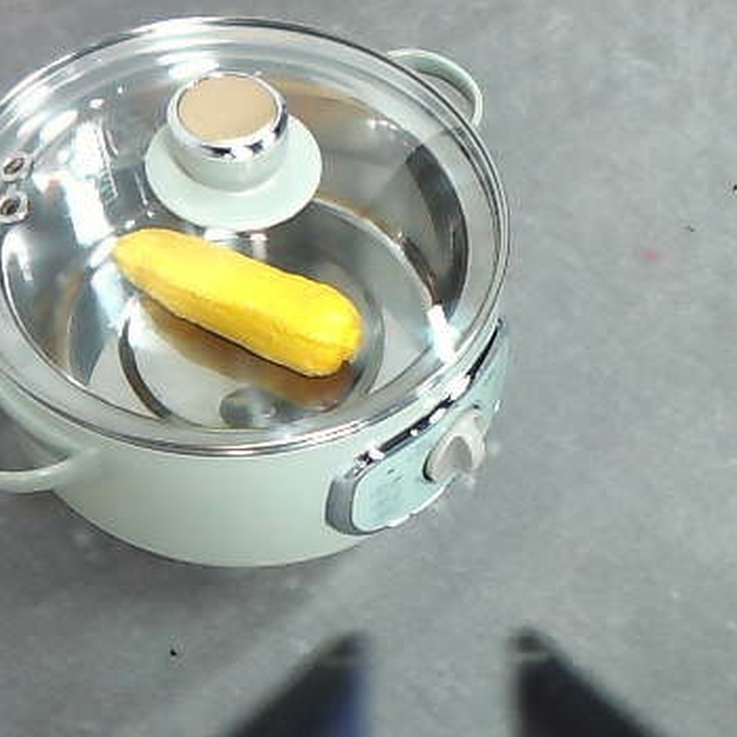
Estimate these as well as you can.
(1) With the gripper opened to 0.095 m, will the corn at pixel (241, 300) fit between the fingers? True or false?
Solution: true
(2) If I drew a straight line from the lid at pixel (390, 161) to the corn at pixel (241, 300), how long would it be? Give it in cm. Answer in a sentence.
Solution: The direct distance between the lid at pixel (390, 161) and the corn at pixel (241, 300) works out to 11 cm.
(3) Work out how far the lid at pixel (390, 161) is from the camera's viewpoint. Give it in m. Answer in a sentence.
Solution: In this image, the depth of the lid at pixel (390, 161) is roughly 0.48 m.
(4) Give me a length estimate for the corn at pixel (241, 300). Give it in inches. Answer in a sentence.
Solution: The object referred to as the corn at pixel (241, 300) is roughly 5 in long.
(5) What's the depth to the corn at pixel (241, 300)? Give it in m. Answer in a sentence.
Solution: The corn at pixel (241, 300) lies at roughly 0.46 m from the camera.
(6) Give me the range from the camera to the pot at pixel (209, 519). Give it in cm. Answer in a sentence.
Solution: The pot at pixel (209, 519) lies at roughly 42 cm from the camera.
